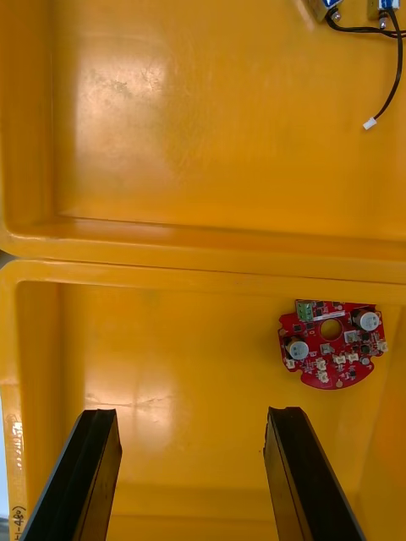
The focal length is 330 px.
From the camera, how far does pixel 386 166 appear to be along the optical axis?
0.866 ft

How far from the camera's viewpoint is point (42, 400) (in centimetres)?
27.2

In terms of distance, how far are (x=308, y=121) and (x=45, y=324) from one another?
0.860 feet

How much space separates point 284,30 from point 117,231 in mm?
192

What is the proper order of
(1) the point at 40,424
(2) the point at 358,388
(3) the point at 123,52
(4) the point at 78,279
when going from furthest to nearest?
(2) the point at 358,388 → (1) the point at 40,424 → (3) the point at 123,52 → (4) the point at 78,279

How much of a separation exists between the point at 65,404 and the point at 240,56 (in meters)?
0.335

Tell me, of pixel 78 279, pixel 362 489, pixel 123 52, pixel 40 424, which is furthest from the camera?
pixel 362 489

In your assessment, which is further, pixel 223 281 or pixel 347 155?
pixel 347 155

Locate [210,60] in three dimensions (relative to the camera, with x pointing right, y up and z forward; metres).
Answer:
(0.011, 0.150, 0.245)

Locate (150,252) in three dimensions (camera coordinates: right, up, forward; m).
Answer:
(-0.028, 0.006, 0.214)

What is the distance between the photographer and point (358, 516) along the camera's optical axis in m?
0.338

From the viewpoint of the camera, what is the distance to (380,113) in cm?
24.1

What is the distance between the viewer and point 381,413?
31.2 cm

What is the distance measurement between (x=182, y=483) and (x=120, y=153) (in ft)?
1.059

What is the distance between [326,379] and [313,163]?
0.182 meters

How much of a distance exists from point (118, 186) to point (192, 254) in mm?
97

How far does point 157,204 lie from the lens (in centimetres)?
27.0

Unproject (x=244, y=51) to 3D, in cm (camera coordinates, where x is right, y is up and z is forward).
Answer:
(3.7, 15.7, 24.4)

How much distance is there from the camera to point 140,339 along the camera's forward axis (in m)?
0.298

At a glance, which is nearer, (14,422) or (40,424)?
(14,422)

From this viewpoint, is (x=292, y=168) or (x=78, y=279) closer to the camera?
(x=78, y=279)

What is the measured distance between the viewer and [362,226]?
276 millimetres

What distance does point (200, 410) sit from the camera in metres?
0.315
